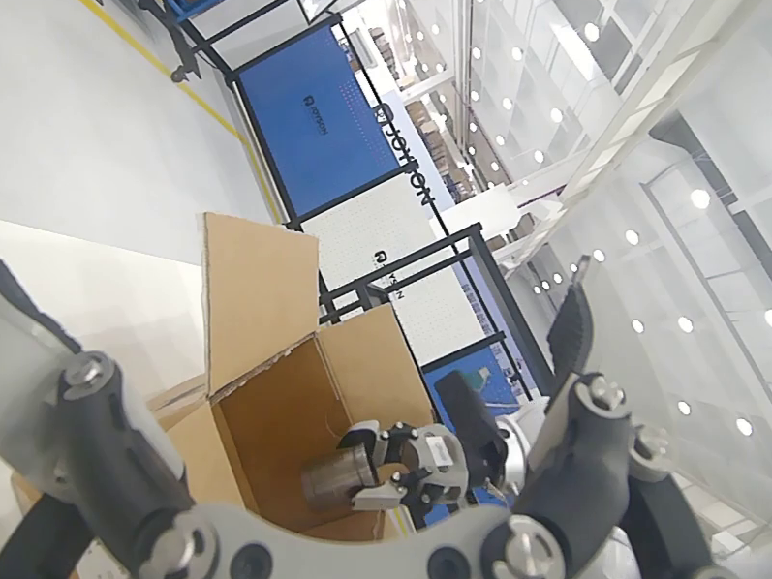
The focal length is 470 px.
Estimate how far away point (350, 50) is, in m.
3.770
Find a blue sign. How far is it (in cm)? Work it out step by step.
Position in the image: (316, 121)
Edges: (265, 142), (363, 95)
Size in the image = √((363 − 265)² + (142 − 95)²) = 109 px
Physical size ≈ 85.7 cm
Distance from the camera = focal length × physical size ÷ size in the image = 470 × 85.7 ÷ 109 = 369.5 cm
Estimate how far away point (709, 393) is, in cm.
558.1
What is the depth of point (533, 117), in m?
6.019
